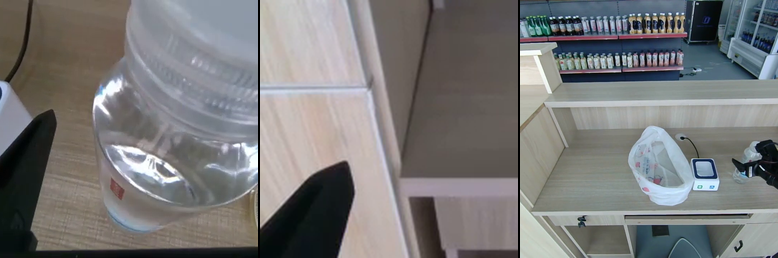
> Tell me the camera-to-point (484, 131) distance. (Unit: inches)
Maybe 22.7 inches.
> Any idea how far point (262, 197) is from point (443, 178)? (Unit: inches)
About 7.8 inches, straight-line.
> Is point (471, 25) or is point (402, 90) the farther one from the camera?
Point (471, 25), I'd say.
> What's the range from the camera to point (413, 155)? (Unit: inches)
I'd say 22.3 inches.
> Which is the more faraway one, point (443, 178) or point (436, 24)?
The farther one is point (436, 24).
